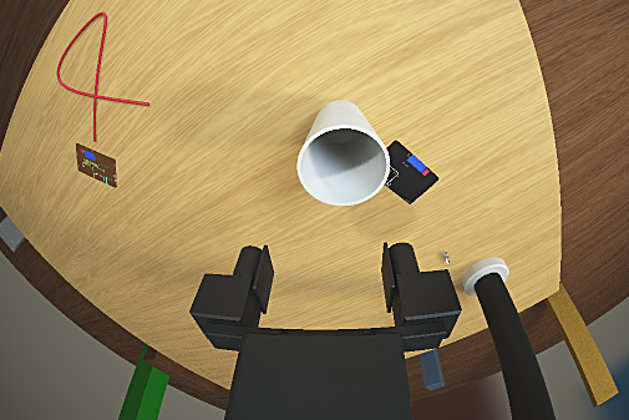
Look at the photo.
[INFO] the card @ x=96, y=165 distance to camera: 356 millimetres.
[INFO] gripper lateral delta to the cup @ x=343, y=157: Right by 12 millimetres.
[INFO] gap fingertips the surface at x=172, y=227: 367 millimetres.
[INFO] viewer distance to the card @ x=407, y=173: 366 millimetres.
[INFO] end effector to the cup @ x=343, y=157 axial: 178 millimetres.
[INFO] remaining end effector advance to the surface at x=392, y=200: 214 millimetres.
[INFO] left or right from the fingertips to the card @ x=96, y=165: Left.
